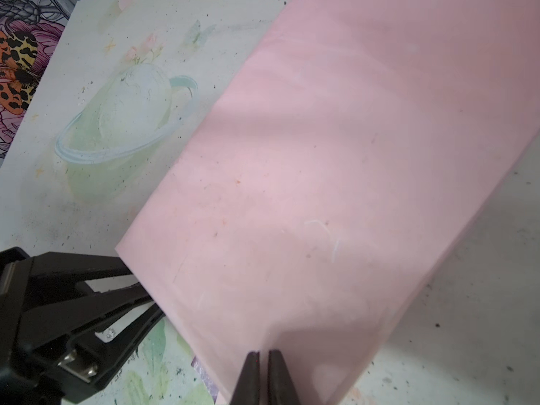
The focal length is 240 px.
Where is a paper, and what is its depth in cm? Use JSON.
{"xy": [386, 104], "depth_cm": 10.8}
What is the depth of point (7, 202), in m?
0.41
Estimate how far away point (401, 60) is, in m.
0.11
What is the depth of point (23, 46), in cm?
49.4
